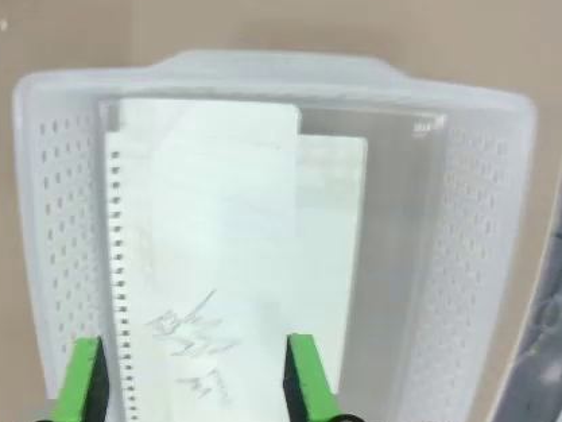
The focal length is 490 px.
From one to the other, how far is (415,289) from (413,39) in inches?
5.60

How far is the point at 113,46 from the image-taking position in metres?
0.244

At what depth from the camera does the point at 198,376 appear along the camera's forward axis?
0.295m

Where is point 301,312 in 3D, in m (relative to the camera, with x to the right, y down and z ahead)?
(0.012, 0.059, 0.285)

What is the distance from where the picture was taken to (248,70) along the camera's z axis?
0.178 metres

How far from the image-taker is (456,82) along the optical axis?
25.5 cm

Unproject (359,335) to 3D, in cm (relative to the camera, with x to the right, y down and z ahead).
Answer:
(4.8, 7.5, 29.0)

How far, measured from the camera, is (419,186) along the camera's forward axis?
267 mm

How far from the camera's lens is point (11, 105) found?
24.9 centimetres

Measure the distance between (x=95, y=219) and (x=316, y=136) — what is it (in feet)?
0.424

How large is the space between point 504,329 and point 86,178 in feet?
0.896

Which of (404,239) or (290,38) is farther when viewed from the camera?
(404,239)

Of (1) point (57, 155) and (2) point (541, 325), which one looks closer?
(1) point (57, 155)

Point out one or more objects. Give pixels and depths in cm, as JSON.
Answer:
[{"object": "basket", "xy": [51, 266], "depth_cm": 20.7}, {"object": "flat sheet", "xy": [227, 279], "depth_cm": 27.9}]

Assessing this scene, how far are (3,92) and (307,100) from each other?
0.173 meters

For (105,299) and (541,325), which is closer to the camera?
(105,299)

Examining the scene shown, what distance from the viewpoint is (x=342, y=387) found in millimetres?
299

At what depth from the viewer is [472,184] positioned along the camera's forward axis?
0.226 meters
